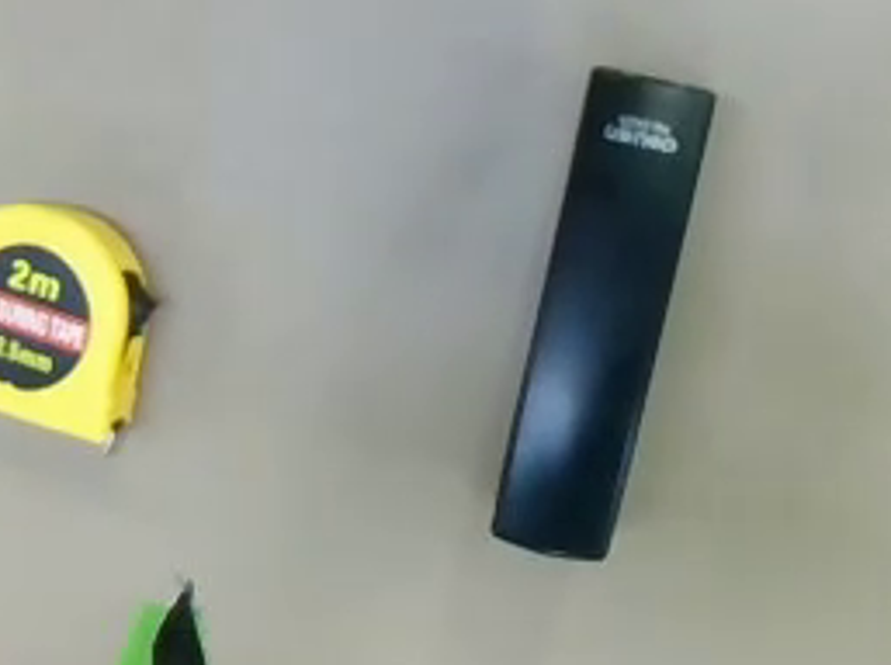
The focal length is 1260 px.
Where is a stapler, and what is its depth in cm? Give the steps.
Position in the image: (608, 309)
Opposite edges: (548, 556), (655, 76)
Span in the image = √((655 - 548)² + (556 - 76)²) = 492 px
Actual span ≈ 11.2 cm
Distance = focal length · actual span / span in the image = 1260 · 11.2 / 492 = 28.7 cm
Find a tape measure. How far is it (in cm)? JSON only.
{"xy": [32, 320], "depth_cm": 31.4}
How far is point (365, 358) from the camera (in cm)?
33.1
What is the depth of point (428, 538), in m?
0.334
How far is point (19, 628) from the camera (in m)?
0.348
